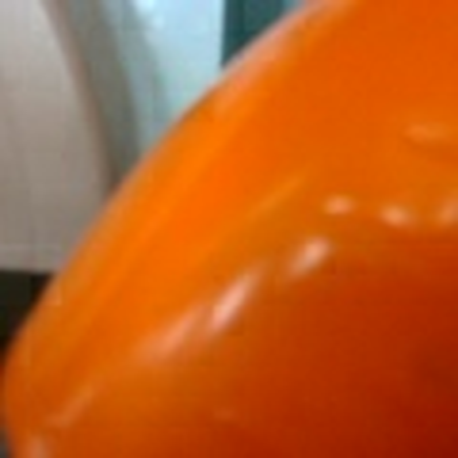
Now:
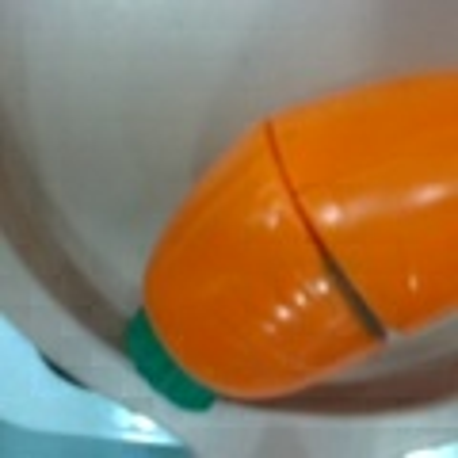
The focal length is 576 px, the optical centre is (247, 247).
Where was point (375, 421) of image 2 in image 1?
out of view
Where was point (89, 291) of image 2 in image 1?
out of view
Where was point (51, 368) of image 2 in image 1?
out of view
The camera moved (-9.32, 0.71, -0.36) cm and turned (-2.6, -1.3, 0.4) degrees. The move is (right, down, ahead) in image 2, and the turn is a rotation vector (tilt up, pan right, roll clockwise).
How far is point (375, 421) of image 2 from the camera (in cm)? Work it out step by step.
Same point in image 1: out of view, so can't triangulate
Estimated depth ≈ 10.8 cm
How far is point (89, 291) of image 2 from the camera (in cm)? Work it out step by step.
Same point in image 1: out of view, so can't triangulate
Estimated depth ≈ 11.0 cm
